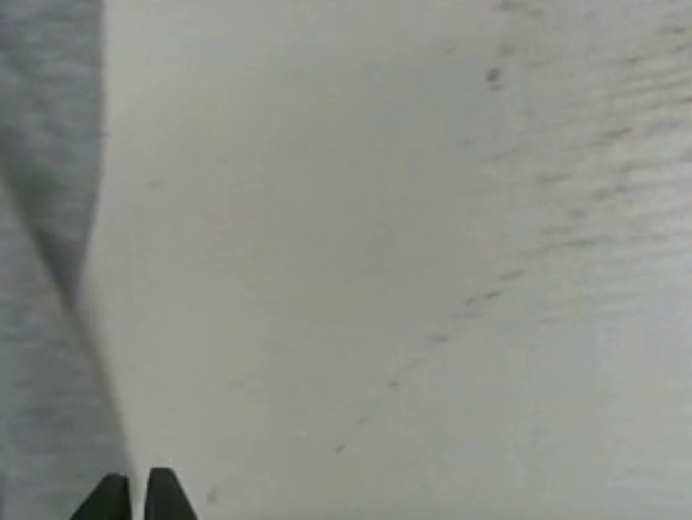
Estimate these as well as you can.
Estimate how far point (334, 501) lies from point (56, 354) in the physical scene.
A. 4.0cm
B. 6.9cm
B. 6.9cm
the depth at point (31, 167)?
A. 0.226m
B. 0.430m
A. 0.226m
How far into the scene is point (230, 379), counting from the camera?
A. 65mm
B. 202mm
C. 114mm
B. 202mm
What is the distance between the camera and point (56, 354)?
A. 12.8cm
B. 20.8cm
B. 20.8cm
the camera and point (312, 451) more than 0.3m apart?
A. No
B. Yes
A. No
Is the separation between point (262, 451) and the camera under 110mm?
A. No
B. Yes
A. No
